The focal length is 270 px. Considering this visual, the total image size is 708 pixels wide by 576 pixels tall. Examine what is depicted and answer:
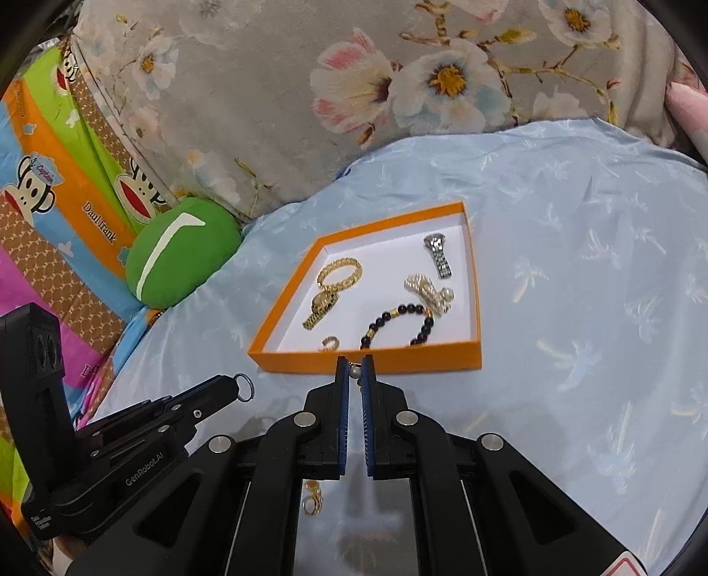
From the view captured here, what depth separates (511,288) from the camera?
0.211 meters

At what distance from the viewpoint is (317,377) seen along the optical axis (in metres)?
0.232

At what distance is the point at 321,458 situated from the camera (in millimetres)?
66

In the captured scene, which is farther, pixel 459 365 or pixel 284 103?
pixel 284 103

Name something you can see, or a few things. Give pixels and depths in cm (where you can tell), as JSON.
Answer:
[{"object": "gold watch", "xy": [321, 305], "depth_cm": 29.2}, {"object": "orange tray", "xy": [398, 360], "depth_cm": 18.7}, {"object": "green cushion", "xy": [181, 252], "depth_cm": 58.1}, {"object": "black bead bracelet", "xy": [398, 321]}, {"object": "gold chain bracelet", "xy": [340, 271]}, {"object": "gold ring", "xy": [329, 342]}]

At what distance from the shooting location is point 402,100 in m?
0.402

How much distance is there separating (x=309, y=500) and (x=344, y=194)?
1.616 ft

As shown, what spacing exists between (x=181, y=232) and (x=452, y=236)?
0.643m

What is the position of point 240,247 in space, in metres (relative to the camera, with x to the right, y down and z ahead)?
(-0.276, -0.121, 0.611)

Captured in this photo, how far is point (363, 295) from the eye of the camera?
0.965 ft

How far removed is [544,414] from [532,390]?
0.062 feet

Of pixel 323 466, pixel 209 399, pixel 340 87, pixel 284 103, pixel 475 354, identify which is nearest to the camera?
pixel 323 466

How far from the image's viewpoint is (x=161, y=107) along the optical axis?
40.4 centimetres

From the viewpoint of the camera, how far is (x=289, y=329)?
0.300 metres

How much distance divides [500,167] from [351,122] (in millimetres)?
293

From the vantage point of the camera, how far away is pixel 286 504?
0.046 meters

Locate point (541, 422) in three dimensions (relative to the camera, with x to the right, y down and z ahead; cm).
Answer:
(11.1, 7.4, 12.3)

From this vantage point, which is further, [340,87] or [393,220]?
[340,87]
